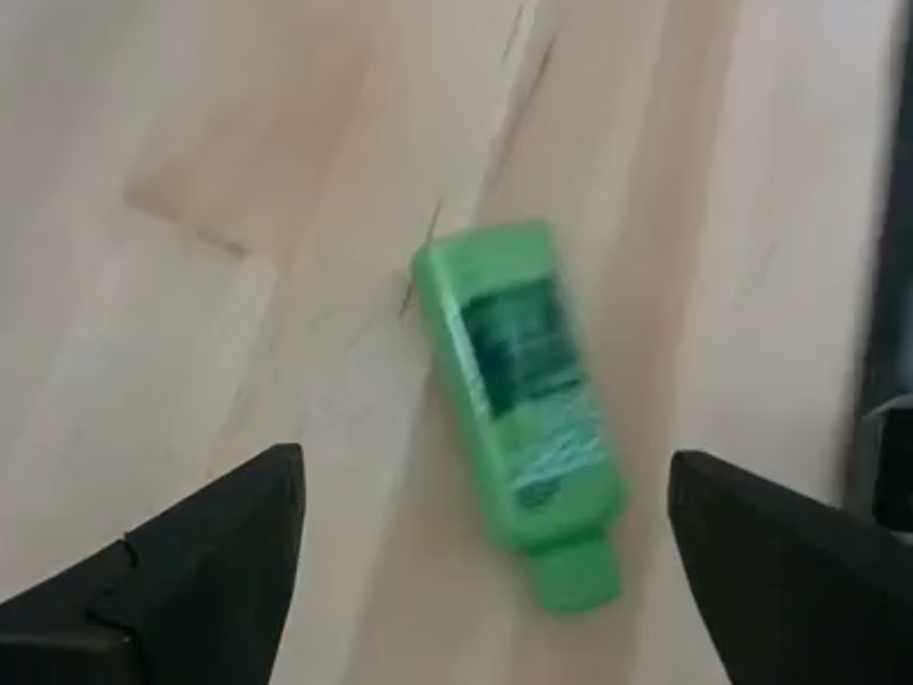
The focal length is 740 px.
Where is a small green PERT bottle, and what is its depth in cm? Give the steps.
Position in the image: (485, 272)
Endpoints: (473, 228), (581, 608)
Span in pixels = sqrt((581 - 473)**2 + (608 - 228)**2) = 395 px
Real span ~ 10.0 cm
Depth = focal length * real span / span in pixels = 740 * 10.0 / 395 = 18.7 cm
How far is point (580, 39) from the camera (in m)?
0.236
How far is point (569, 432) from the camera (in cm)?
17.9
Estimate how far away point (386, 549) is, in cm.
18.9
